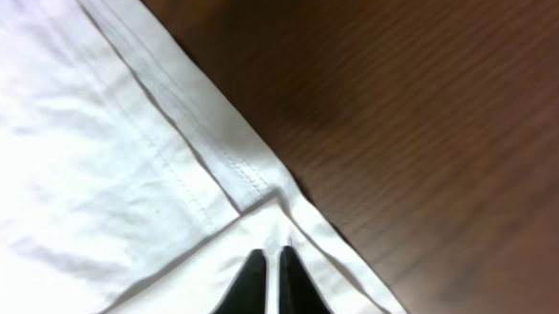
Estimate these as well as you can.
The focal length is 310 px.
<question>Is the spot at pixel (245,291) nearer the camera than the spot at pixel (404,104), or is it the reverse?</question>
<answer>The spot at pixel (245,291).</answer>
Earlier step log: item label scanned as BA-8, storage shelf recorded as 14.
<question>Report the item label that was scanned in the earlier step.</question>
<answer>The item label scanned was BA-8.</answer>
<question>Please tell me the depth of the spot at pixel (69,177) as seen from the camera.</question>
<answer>0.15m.</answer>
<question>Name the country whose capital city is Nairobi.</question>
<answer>Nairobi is the capital of Kenya.</answer>
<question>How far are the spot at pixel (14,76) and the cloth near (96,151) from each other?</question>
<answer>0.05m.</answer>
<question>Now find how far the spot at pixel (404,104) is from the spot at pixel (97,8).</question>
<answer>0.15m.</answer>
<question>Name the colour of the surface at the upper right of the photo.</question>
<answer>Dark brown</answer>
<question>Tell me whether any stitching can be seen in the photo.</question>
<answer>Yes, there is a line of stitching in view.</answer>
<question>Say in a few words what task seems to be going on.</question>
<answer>Handling or folding a cloth</answer>
